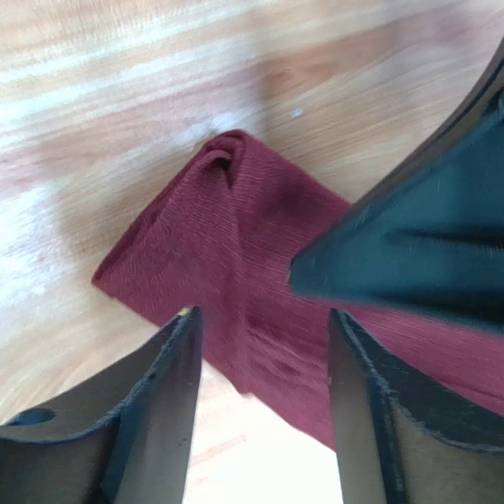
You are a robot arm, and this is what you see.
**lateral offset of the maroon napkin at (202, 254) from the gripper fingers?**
About 2.4 cm to the left, I think.

